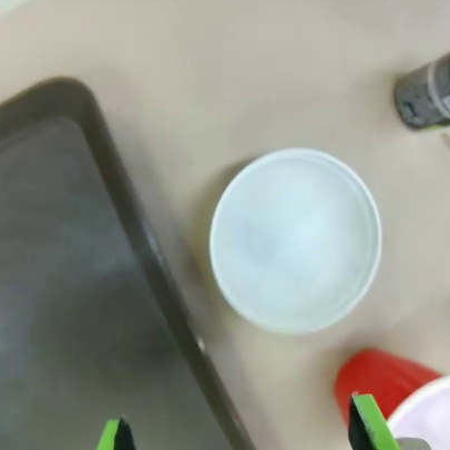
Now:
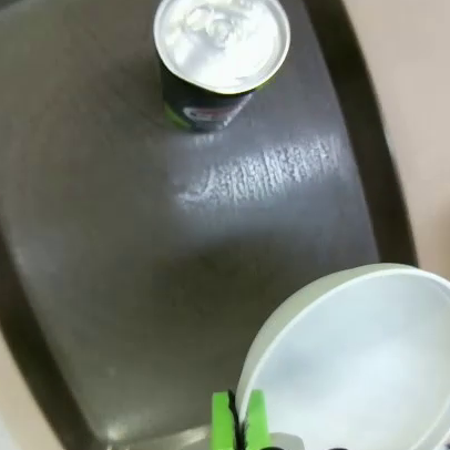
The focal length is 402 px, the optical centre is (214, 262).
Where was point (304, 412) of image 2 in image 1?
out of view
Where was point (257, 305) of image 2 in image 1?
out of view
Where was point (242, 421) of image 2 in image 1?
on the gripper
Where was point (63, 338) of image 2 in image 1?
out of view
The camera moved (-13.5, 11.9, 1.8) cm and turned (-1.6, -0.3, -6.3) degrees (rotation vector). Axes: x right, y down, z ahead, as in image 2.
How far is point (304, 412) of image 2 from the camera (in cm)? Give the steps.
In image 1: out of view, so can't triangulate
Estimated depth ≈ 15.8 cm
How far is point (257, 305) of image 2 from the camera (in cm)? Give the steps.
In image 1: out of view, so can't triangulate
Estimated depth ≈ 28.0 cm
